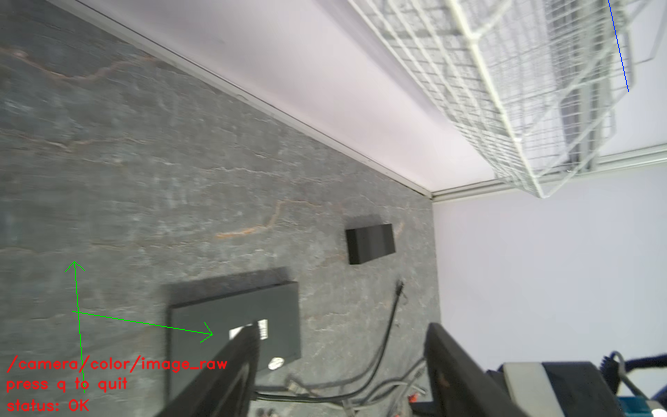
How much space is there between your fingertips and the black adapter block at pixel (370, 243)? Around 40.2 cm
